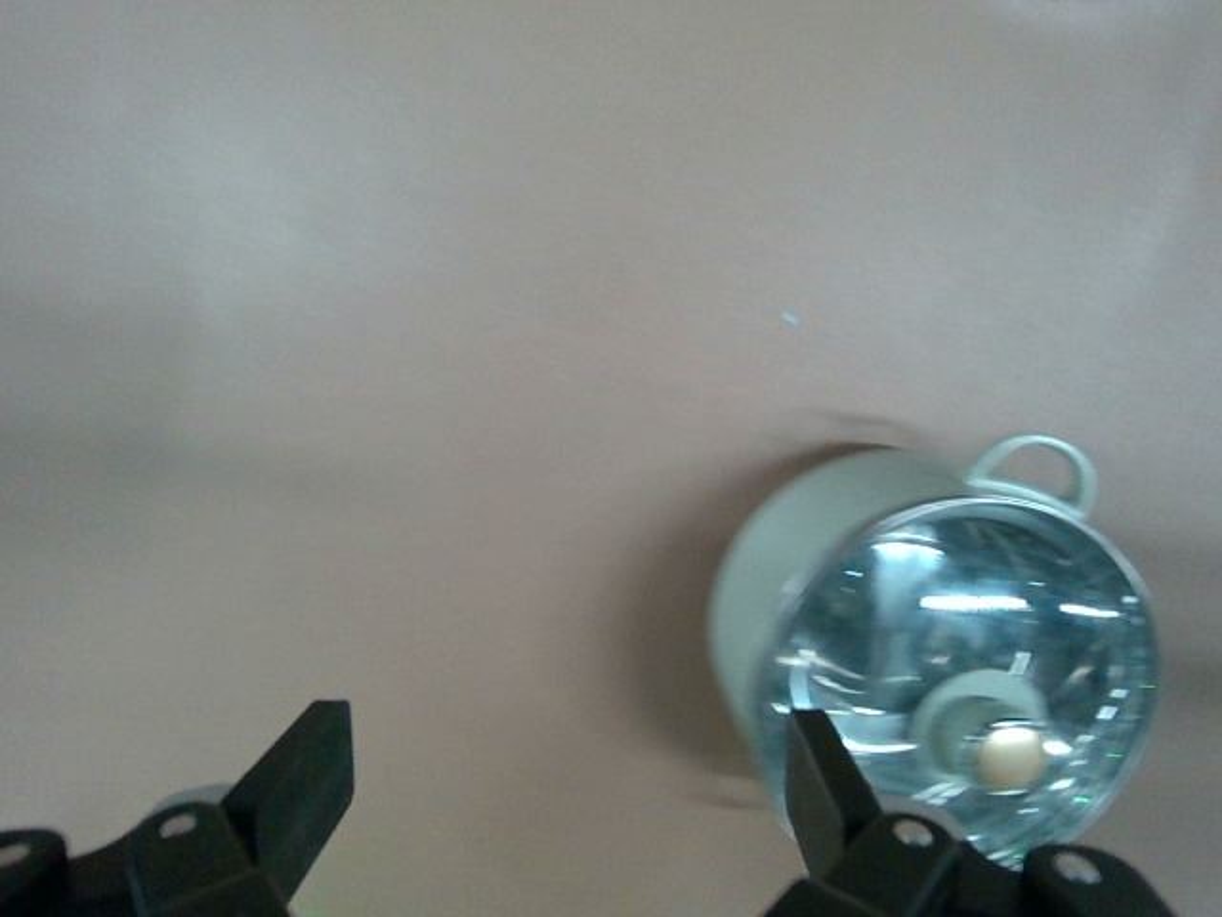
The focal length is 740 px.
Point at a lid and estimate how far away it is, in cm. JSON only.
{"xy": [1020, 658], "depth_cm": 43.1}
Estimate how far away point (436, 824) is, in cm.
57.8
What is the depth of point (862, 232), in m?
0.497
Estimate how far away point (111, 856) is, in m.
0.104
